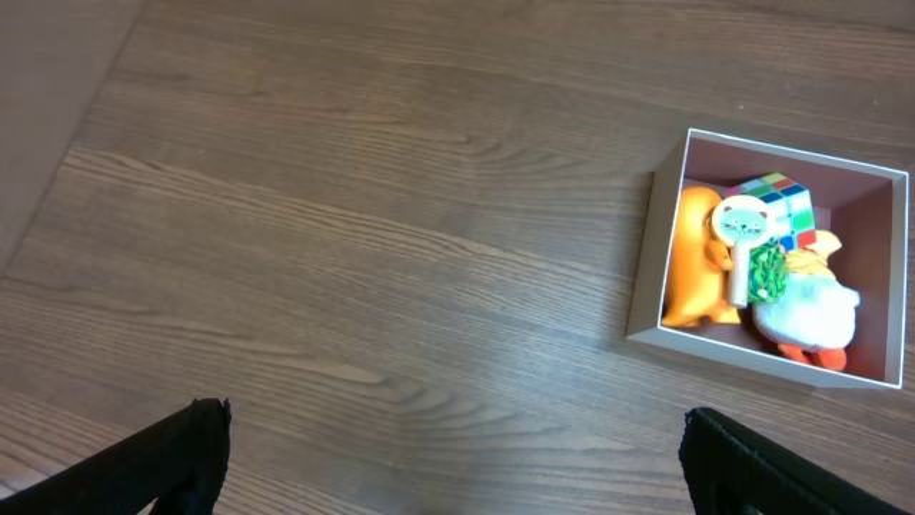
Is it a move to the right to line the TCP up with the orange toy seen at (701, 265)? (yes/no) Yes
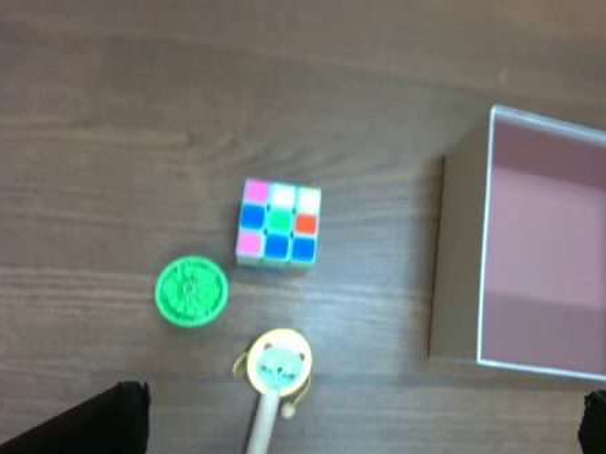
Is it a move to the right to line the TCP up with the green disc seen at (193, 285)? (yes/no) No
